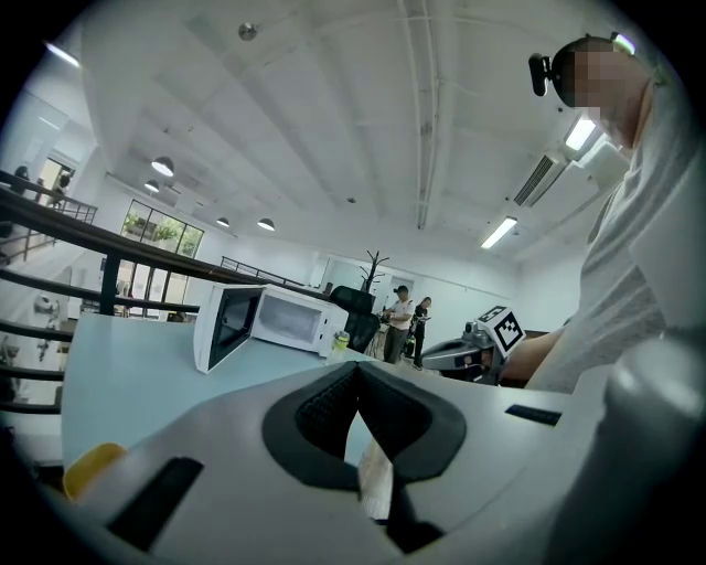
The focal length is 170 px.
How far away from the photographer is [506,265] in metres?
3.801

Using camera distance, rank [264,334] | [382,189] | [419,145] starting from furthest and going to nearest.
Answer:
1. [382,189]
2. [419,145]
3. [264,334]

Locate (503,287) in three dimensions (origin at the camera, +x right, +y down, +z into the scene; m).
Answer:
(4.070, 0.185, 3.729)

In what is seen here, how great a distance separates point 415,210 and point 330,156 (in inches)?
96.55

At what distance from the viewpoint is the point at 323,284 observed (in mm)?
5099

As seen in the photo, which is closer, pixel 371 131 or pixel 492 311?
pixel 492 311

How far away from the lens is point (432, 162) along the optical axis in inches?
87.18

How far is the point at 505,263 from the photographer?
3.817 metres

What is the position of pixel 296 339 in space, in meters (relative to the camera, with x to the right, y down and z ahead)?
(-0.294, 0.287, 0.765)

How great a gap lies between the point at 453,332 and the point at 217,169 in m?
8.287

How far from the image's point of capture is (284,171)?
12.626ft

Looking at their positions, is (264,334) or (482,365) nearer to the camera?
(482,365)

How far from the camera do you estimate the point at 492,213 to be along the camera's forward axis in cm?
284.0

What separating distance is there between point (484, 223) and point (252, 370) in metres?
4.701

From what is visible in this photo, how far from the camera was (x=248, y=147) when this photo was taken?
301.0 cm

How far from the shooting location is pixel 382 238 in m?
4.839

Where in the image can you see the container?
(94, 469)

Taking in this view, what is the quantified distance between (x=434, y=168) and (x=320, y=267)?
4010 mm
